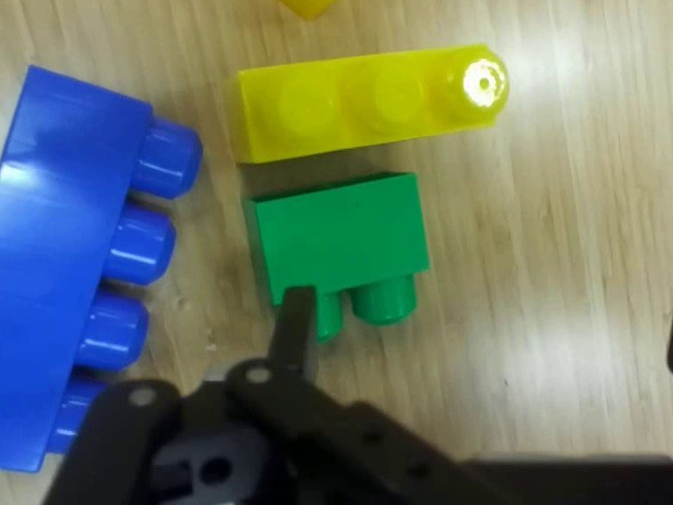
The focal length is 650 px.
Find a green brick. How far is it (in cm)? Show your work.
Location: (341, 233)
Endpoints: (259, 276), (426, 243)
Apparent span = √((426 - 259)² + (276 - 243)²) = 170 px
Physical span ≈ 6.3 cm
Distance from the camera = focal length · physical span / apparent span = 650 · 6.3 / 170 = 24.1 cm
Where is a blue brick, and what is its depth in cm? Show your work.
Location: (39, 265)
Endpoints: (2, 469), (121, 94)
Apparent span = √((121 - 2)² + (469 - 94)²) = 393 px
Physical span ≈ 12.7 cm
Distance from the camera = focal length · physical span / apparent span = 650 · 12.7 / 393 = 21.0 cm
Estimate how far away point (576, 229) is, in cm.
30.7
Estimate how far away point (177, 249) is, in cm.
25.2
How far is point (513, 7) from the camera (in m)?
0.284
